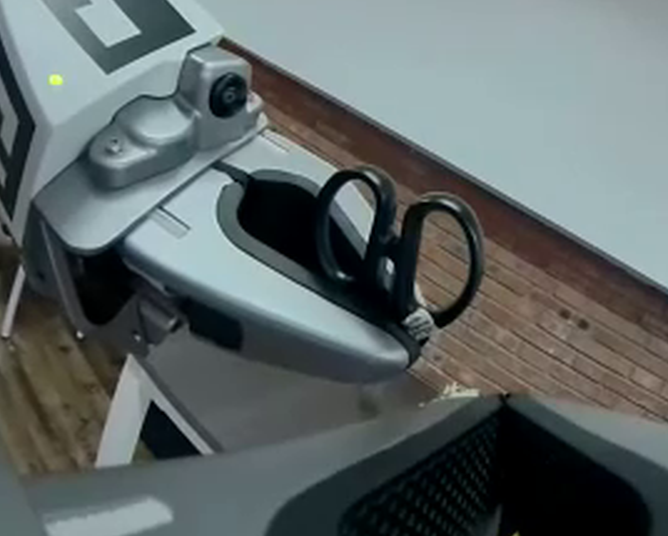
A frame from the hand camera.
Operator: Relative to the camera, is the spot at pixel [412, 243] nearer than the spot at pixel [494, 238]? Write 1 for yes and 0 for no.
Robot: 1
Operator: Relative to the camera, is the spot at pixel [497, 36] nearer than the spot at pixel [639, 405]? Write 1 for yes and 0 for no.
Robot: 0
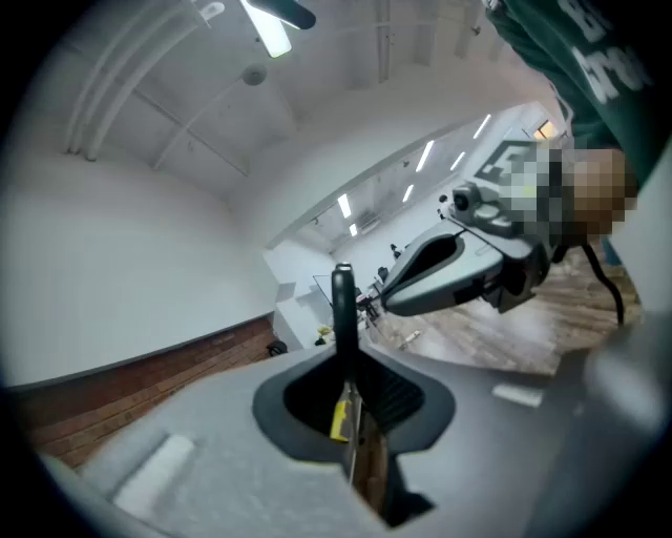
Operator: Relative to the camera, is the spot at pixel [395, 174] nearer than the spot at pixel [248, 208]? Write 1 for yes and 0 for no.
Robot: 0
